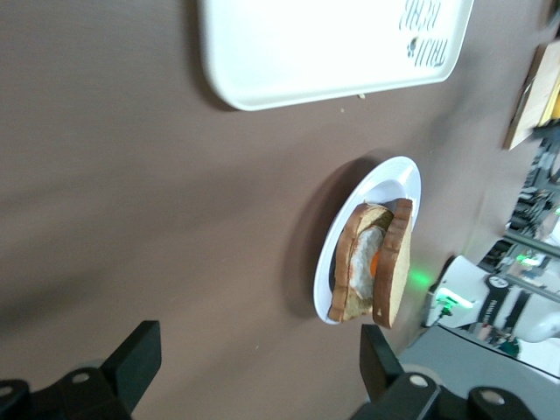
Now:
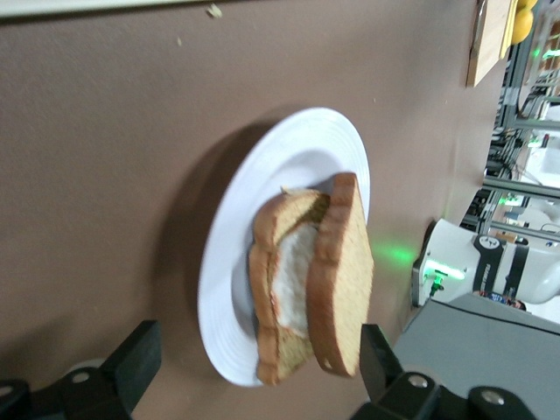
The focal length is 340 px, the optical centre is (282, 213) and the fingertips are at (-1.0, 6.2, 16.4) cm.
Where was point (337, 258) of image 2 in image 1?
[398, 249]
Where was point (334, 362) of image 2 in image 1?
[384, 312]
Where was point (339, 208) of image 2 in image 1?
[399, 220]
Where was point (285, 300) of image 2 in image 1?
[357, 270]
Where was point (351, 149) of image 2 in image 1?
[413, 185]
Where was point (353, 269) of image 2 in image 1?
[403, 261]
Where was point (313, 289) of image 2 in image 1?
[382, 262]
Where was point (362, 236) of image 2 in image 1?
[408, 244]
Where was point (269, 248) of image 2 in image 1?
[353, 235]
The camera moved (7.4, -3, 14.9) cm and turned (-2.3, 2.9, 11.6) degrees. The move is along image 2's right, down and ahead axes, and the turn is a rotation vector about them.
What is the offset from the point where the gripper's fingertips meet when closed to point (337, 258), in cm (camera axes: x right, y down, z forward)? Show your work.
Same point in image 1: (398, 249)
Lens distortion: small
With the camera's turn undone = (398, 249) rotated by (2.3, -2.9, -11.6) degrees = (382, 213)
Shift in x = 382 - 337 = 45 px
Pixels from centre = 382 - 282 = 100 px
Depth = (focal length × move right - pixels from centre × move ahead) / shift = (340 × 7.4 - 100 × 14.9) / 45 = (2516 - 1490) / 45 = 1026 / 45 = 22.8 cm
Right of the camera = (x - centre x) × depth / focal length = (337 - 282) × 22.8 / 340 = 3.7 cm
Down from the camera = (y - centre y) × depth / focal length = (258 - 213) × 22.8 / 340 = 3.0 cm
From the fingertips = (right, down, depth) - fingertips = (3.7, 3.0, 22.8) - (-1.0, 6.2, 16.4) = (4.7, -3.2, 6.4) cm
Between the fingers? no
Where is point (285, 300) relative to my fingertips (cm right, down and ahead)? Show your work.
Same point in image 1: (357, 270)
Lens distortion: small
With the camera's turn undone = (357, 270) rotated by (2.3, -2.9, -11.6) degrees = (347, 241)
Shift in x = 347 - 285 = 62 px
Pixels from centre = 347 - 282 = 65 px
Depth = (focal length × move right - pixels from centre × move ahead) / shift = (340 × 7.4 - 65 × 14.9) / 62 = (2516 - 968.5) / 62 = 1547.5 / 62 = 25.0 cm
Right of the camera = (x - centre x) × depth / focal length = (285 - 282) × 25.0 / 340 = 0.2 cm
Down from the camera = (y - centre y) × depth / focal length = (300 - 213) × 25.0 / 340 = 6.4 cm
From the fingertips = (right, down, depth) - fingertips = (0.2, 6.4, 25.0) - (-1.0, 6.2, 16.4) = (1.2, 0.2, 8.6) cm
Between the fingers? no
